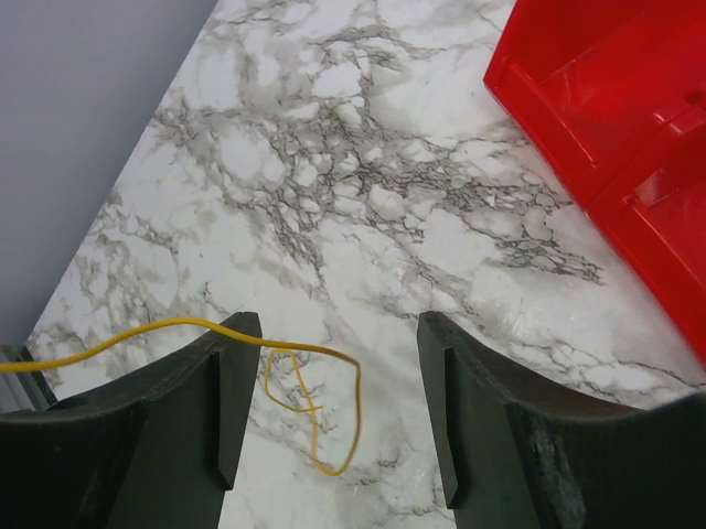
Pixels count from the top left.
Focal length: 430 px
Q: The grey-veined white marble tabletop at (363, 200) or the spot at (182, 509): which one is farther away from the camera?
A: The grey-veined white marble tabletop at (363, 200).
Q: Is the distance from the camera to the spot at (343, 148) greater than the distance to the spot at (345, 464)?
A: Yes.
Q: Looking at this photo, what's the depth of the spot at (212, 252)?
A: 0.435 meters.
